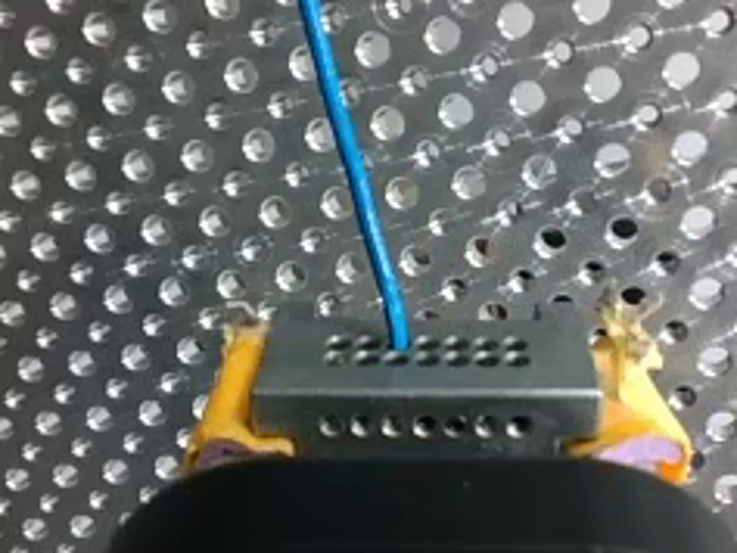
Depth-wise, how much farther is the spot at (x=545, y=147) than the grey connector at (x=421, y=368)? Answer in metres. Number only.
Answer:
0.137
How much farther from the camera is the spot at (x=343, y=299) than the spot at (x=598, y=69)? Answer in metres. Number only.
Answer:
0.040
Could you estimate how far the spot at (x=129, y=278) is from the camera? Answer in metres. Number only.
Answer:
0.303
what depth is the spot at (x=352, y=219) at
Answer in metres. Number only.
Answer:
0.276
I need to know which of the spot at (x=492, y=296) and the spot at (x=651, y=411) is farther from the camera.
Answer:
spot at (x=492, y=296)
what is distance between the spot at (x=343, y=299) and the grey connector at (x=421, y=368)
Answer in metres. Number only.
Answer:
0.167
